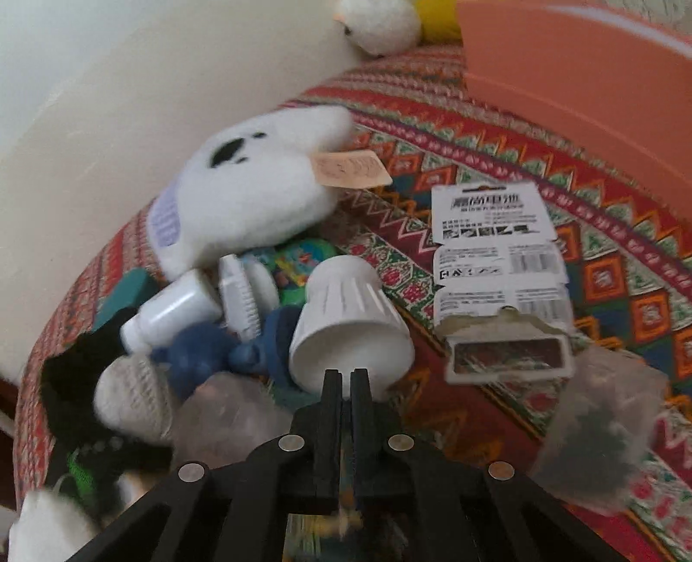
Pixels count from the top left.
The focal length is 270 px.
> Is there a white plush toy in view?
Yes
